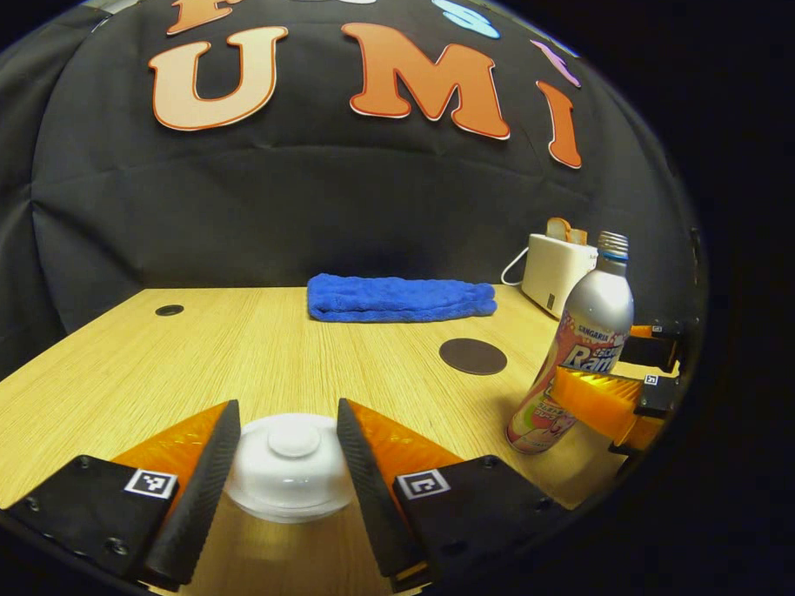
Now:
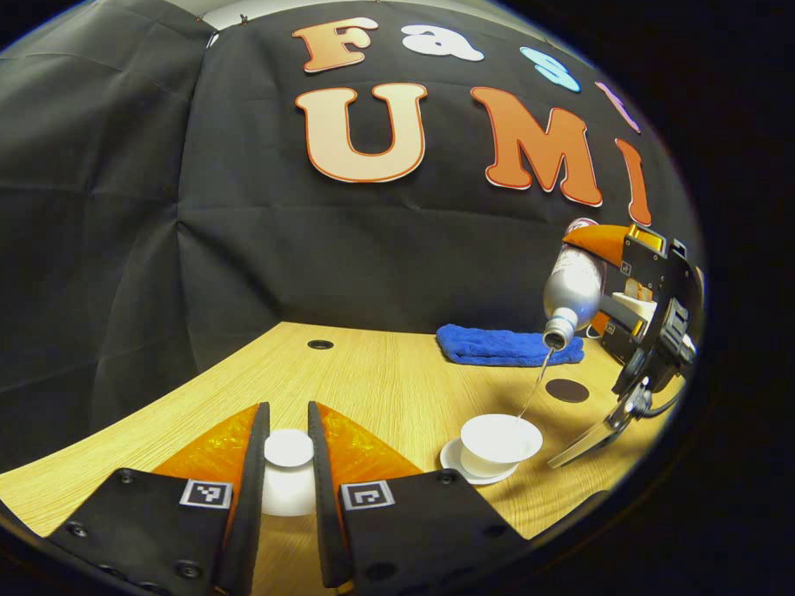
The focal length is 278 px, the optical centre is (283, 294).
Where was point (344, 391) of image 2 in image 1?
[166, 363]
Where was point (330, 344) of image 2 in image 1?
[180, 308]
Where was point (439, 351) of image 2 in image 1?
[305, 308]
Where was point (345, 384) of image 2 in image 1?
[172, 354]
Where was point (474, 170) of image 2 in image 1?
[336, 101]
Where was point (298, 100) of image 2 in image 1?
[152, 61]
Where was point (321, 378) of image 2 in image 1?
[148, 350]
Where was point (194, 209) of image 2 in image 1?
[46, 186]
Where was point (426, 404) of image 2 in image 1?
[258, 376]
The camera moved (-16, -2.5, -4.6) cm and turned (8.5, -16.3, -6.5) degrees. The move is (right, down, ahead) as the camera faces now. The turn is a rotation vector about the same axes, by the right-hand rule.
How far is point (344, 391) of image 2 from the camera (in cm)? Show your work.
Same point in image 1: (166, 363)
Lens distortion: too large to triangulate
Estimated depth ≈ 38.6 cm
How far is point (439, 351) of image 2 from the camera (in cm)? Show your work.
Same point in image 1: (305, 308)
Lens distortion: too large to triangulate
Estimated depth ≈ 53.0 cm
